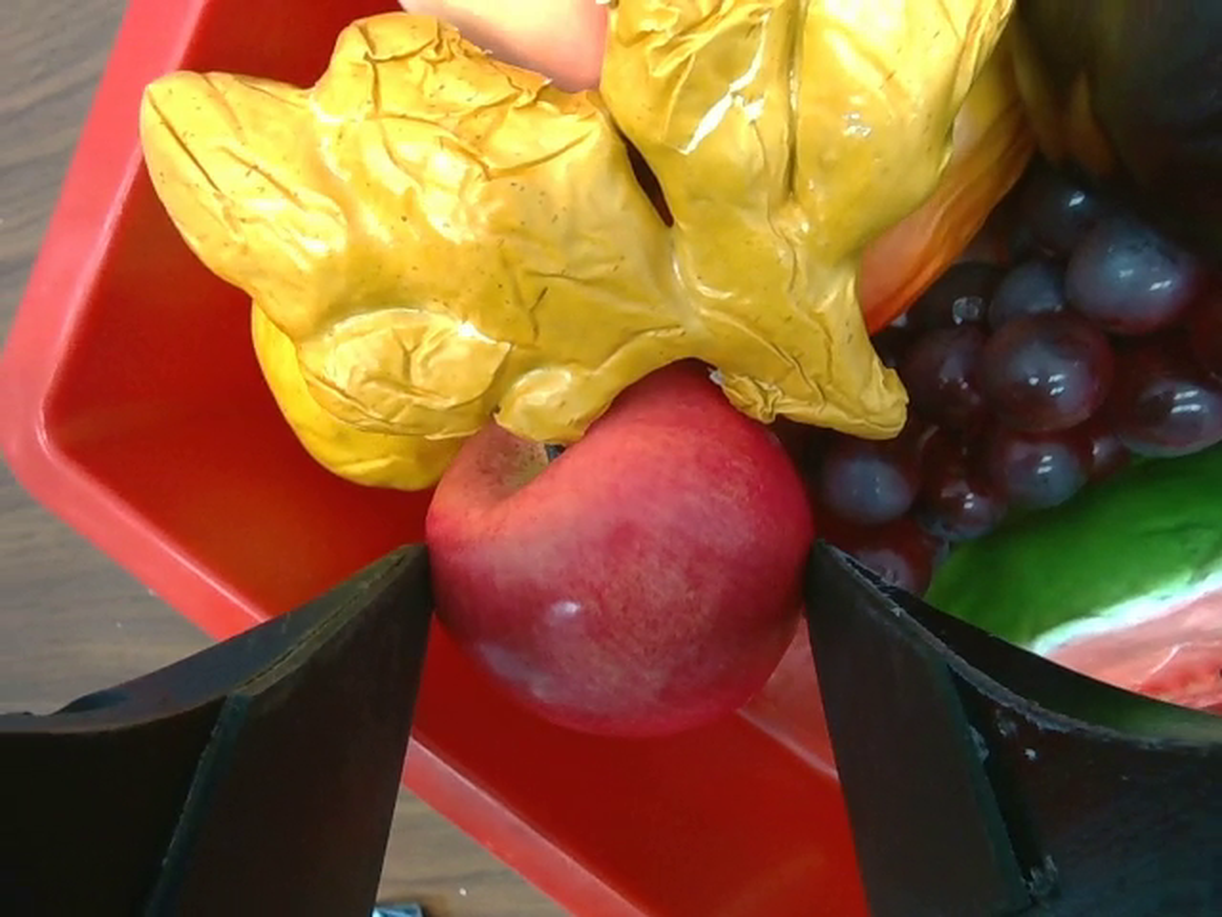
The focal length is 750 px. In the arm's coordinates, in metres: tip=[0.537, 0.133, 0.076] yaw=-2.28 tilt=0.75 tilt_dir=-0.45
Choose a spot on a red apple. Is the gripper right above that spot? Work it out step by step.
Red apple: pixel (617, 581)
Spot straight below the gripper: (619, 560)
Gap right in the picture ≈ 0.007 m
Gap up in the picture ≈ 0.005 m (measured in the arm's xy plane; from this camera angle, the point appears below the landing spot)
Picture right, in the arm's axes = (cos(yaw), sin(yaw)) = (cos(-2.28), sin(-2.28)) = (-0.651, -0.759)
Picture up, in the arm's axes = (-sin(yaw), cos(yaw)) = (0.759, -0.651)
Move = gap right × picture right + gap up × picture up = 0.007 × (-0.651, -0.759) + 0.005 × (0.759, -0.651) = (-0.001, -0.009) m
Goal = tip + move = (0.537, 0.133) + (-0.001, -0.009) = (0.536, 0.124) m
Distance to move = √((-0.001)² + (-0.009)²) = 0.009 m
Lined up (within 0.02 m)? 0.009 < 0.02, so yes
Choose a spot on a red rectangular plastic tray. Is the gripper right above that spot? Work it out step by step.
Red rectangular plastic tray: pixel (142, 428)
Spot straight below the gripper: (619, 560)
Gap right in the picture ≈ -0.104 m
Gap up in the picture ≈ 0.025 m
Picture right, in the arm's axes = (cos(yaw), sin(yaw)) = (cos(-2.28), sin(-2.28)) = (-0.651, -0.759)
Picture up, in the arm's axes = (-sin(yaw), cos(yaw)) = (0.759, -0.651)
Move = gap right × picture right + gap up × picture up = -0.104 × (-0.651, -0.759) + 0.025 × (0.759, -0.651) = (0.087, 0.063) m
Goal = tip + move = (0.537, 0.133) + (0.087, 0.063) = (0.624, 0.196) m
Distance to move = √(0.087² + 0.063²) = 0.107 m
Lined up (within 0.02 m)? 0.107 ≥ 0.02, so no
